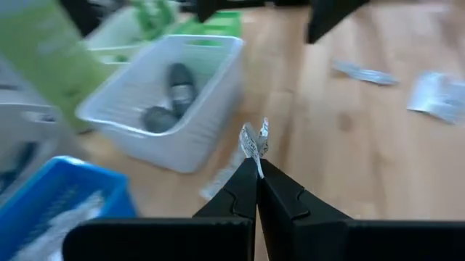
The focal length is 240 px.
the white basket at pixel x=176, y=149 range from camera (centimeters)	25
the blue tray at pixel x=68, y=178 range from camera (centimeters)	28
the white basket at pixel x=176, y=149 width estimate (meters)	0.21
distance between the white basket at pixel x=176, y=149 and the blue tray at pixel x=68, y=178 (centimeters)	15
